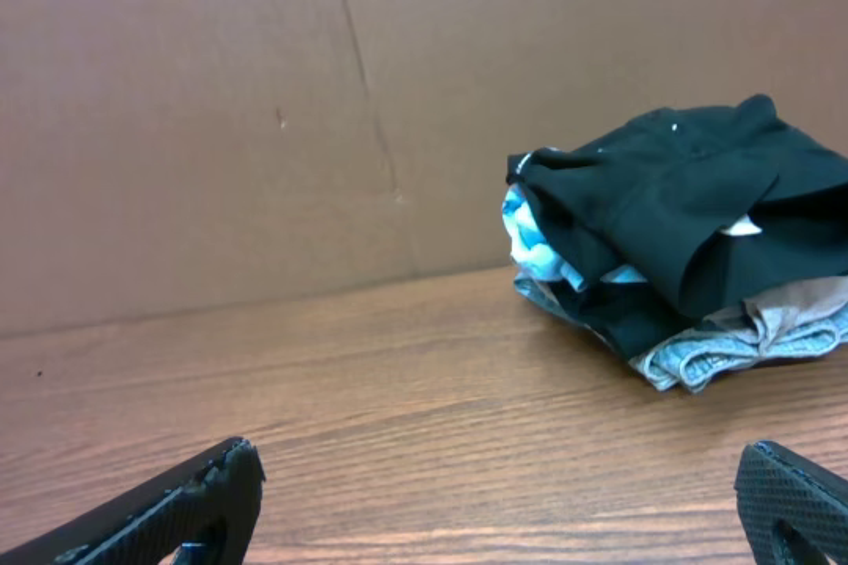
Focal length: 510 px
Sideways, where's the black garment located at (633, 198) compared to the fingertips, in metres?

right 0.085

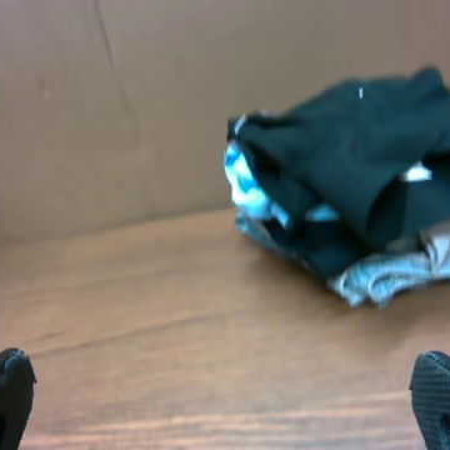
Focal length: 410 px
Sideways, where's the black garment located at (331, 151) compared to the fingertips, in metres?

right 0.086

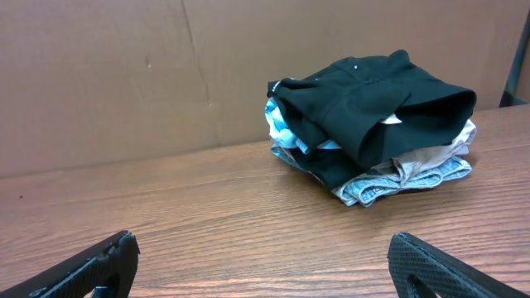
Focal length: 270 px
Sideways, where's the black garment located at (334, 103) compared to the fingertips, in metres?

right 0.086

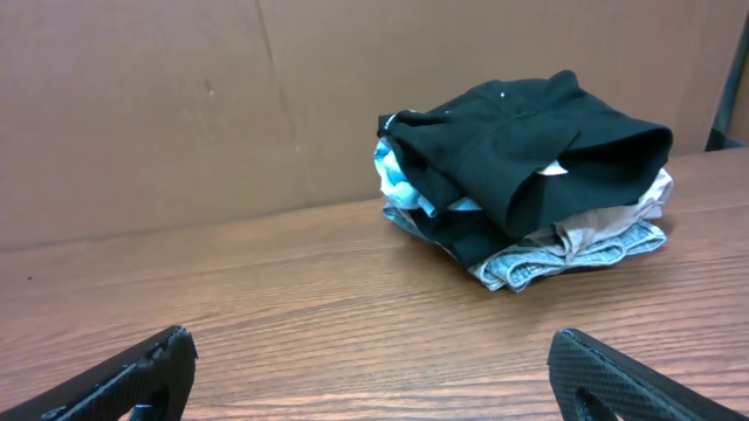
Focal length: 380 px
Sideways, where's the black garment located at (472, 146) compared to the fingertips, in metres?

right 0.086

